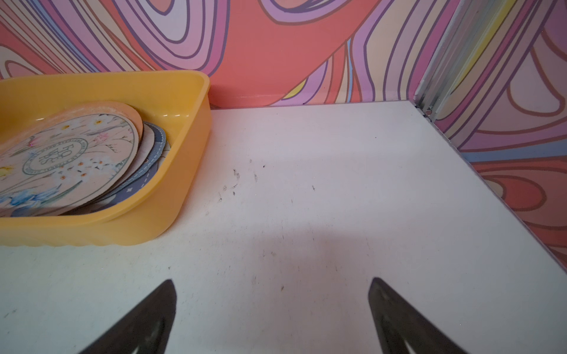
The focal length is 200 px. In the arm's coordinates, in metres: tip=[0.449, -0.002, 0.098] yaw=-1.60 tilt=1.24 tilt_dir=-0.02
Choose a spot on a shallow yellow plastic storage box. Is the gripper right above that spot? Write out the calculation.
Shallow yellow plastic storage box: at (184, 171)
Going straight down, the gripper lands at: (278, 327)
Gap right in the image ~ -0.103 m
Gap up in the image ~ 0.124 m
Image right, in the arm's axes = (cos(yaw), sin(yaw)) = (cos(-1.60), sin(-1.60)) = (-0.029, -1.000)
Image up, in the arm's axes = (-sin(yaw), cos(yaw)) = (1.000, -0.029)
Move = gap right * image right + gap up * image up = -0.103 * (-0.029, -1.000) + 0.124 * (1.000, -0.029) = (0.127, 0.099) m
New position = tip + move = (0.449, -0.002) + (0.127, 0.099) = (0.576, 0.097) m
Distance to move = sqrt(0.127**2 + 0.099**2) = 0.161 m
Lined up (within 0.02 m)? 0.161 >= 0.02, so no
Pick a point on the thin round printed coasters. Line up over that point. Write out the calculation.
Thin round printed coasters: at (76, 153)
Going straight down, the gripper lands at: (278, 327)
Gap right in the image ~ -0.262 m
Gap up in the image ~ 0.166 m
Image right, in the arm's axes = (cos(yaw), sin(yaw)) = (cos(-1.60), sin(-1.60)) = (-0.029, -1.000)
Image up, in the arm's axes = (-sin(yaw), cos(yaw)) = (1.000, -0.029)
Move = gap right * image right + gap up * image up = -0.262 * (-0.029, -1.000) + 0.166 * (1.000, -0.029) = (0.174, 0.257) m
New position = tip + move = (0.449, -0.002) + (0.174, 0.257) = (0.623, 0.255) m
Distance to move = sqrt(0.174**2 + 0.257**2) = 0.310 m
Lined up before the move (within 0.02 m)? 0.310 >= 0.02, so no
